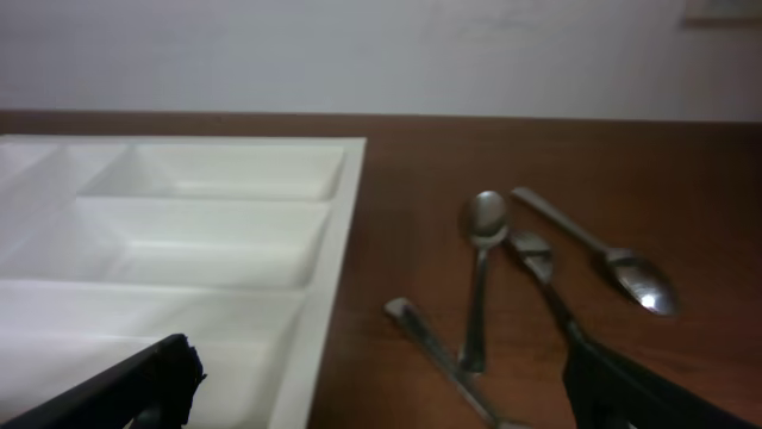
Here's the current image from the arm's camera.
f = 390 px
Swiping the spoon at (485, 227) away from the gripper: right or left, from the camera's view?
right
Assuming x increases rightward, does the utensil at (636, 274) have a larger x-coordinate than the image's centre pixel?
yes
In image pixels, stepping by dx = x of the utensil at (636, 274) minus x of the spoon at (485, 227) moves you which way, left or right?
right
